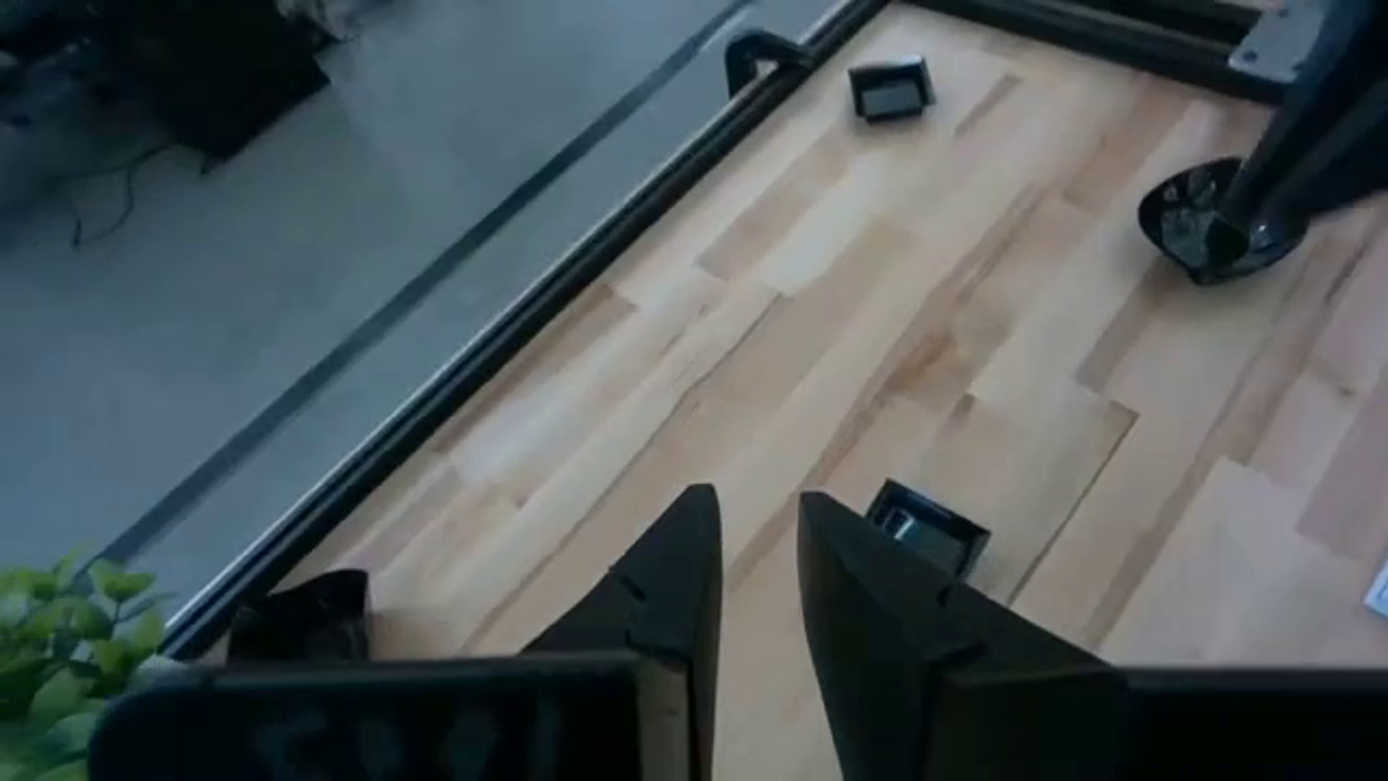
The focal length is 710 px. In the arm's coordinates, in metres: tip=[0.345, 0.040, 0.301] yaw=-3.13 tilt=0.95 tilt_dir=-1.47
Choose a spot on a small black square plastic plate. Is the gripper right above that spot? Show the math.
Small black square plastic plate: at (922, 523)
Going straight down, the gripper lands at: (790, 761)
Gap right in the picture ≈ 0.081 m
Gap up in the picture ≈ 0.114 m
Picture right, in the arm's axes = (cos(yaw), sin(yaw)) = (cos(-3.13), sin(-3.13)) = (-1.000, -0.012)
Picture up, in the arm's axes = (-sin(yaw), cos(yaw)) = (0.012, -1.000)
Move = gap right × picture right + gap up × picture up = 0.081 × (-1.000, -0.012) + 0.114 × (0.012, -1.000) = (-0.080, -0.115) m
New position = tip + move = (0.345, 0.040) + (-0.080, -0.115) = (0.265, -0.075) m
Length of the move = √((-0.080)² + (-0.115)²) = 0.140 m
Lined up (within 0.02 m)? 0.140 ≥ 0.02, so no
